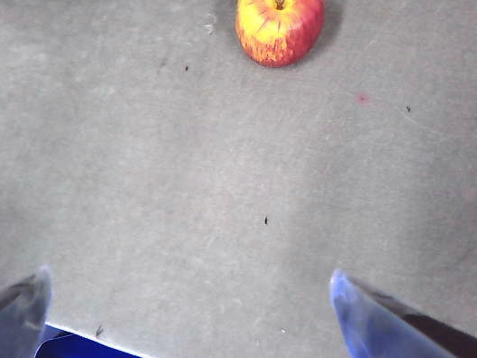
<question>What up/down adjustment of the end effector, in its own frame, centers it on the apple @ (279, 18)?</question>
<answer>Move 9.0 centimeters up.</answer>
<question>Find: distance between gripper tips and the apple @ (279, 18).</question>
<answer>My estimate: 25.1 centimeters.</answer>
